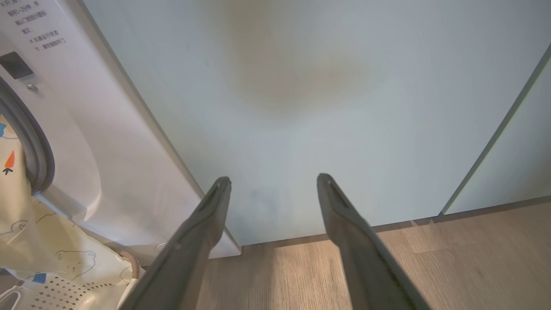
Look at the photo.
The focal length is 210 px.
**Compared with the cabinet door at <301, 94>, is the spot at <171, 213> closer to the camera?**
no

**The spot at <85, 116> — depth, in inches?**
7.9 inches

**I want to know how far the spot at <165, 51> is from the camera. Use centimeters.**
16.7 centimeters

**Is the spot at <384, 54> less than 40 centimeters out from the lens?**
yes

